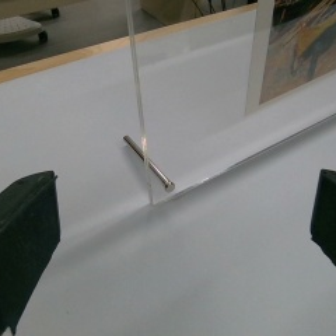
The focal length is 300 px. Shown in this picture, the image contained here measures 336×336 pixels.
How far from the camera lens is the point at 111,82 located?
32.9 centimetres

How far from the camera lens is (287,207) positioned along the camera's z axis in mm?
222

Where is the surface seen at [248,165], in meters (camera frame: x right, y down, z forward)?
(0.065, -0.002, 0.250)

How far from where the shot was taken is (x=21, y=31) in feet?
4.980

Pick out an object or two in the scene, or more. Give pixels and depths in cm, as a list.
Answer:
- metal pin (148, 164): 24.4 cm

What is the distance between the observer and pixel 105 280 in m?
0.183

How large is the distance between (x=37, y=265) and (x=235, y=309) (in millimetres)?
132

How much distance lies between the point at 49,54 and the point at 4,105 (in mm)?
1435

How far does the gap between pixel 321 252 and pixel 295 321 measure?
0.164 ft

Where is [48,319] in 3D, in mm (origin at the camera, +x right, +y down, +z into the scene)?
(-67, 85, 167)

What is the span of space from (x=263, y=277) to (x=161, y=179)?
9.9 cm

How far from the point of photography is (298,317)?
173 millimetres

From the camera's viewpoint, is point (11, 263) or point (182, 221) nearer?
point (11, 263)

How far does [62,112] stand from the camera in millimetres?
292

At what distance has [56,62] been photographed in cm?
39.1

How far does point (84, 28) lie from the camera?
1.753m

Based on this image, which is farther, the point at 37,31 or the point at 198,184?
the point at 37,31

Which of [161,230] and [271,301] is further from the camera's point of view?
[161,230]
